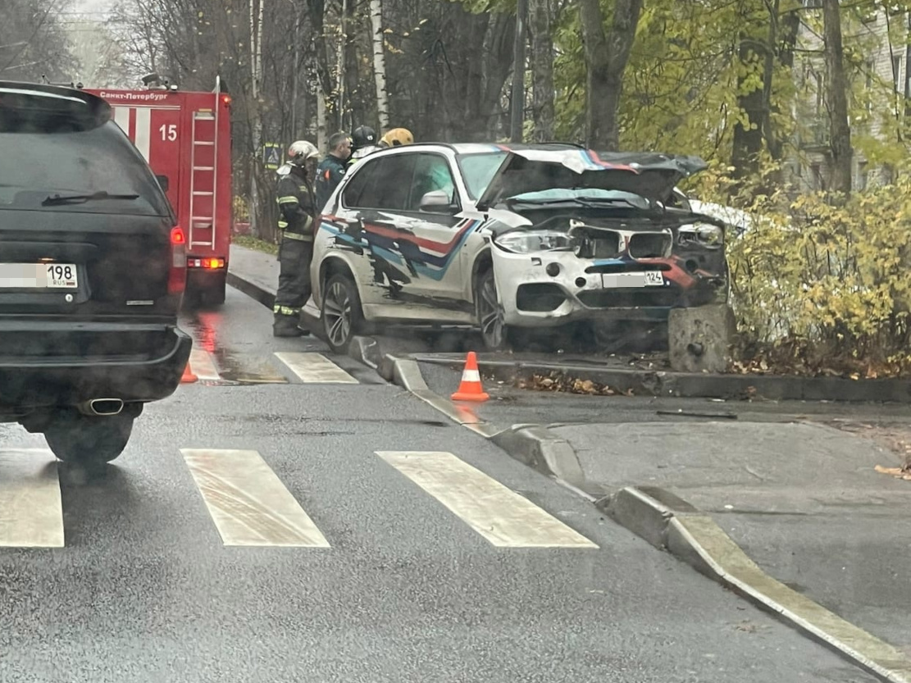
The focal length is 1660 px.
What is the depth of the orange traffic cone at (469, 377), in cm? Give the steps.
Edge pixels: (469, 351), (469, 402)
True size ≈ 35.2 cm
Size in pixels = 402 − 351 = 51 px
Depth = focal length × true size ÷ size in pixels = 1660 × 35.2 ÷ 51 = 1145.7 cm
